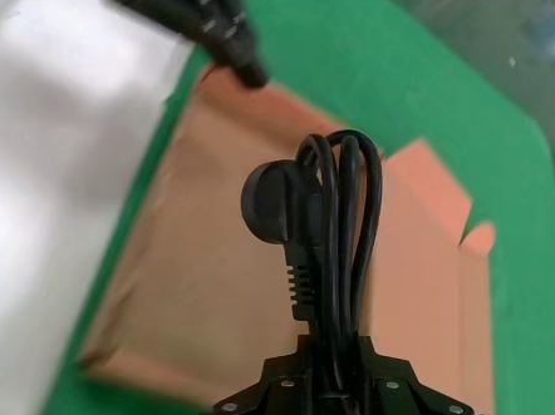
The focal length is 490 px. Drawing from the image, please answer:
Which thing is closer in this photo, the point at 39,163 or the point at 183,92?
the point at 39,163

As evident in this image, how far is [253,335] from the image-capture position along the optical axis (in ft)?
1.26

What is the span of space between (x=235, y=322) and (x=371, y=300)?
0.11m

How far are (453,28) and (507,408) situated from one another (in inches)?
115.20

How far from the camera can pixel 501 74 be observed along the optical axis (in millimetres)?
3021

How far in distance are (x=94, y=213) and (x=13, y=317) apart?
0.09 m

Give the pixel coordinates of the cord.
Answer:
(333, 213)

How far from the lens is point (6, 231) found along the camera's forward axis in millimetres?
331

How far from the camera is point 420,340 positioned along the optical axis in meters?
0.43

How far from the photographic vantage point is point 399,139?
0.58m

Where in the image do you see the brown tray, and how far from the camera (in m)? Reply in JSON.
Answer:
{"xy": [205, 302], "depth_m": 0.373}

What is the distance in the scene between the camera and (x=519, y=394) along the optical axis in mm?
521

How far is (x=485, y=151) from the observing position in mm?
678

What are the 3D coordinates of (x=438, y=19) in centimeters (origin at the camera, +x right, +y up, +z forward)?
(99.4, 116.2, 289.4)

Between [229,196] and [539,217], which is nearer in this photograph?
[229,196]

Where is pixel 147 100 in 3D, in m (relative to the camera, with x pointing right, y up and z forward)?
(-0.111, 0.092, 0.427)

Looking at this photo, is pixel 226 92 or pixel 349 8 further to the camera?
pixel 349 8

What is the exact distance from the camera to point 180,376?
289 mm

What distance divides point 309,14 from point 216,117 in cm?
21.9
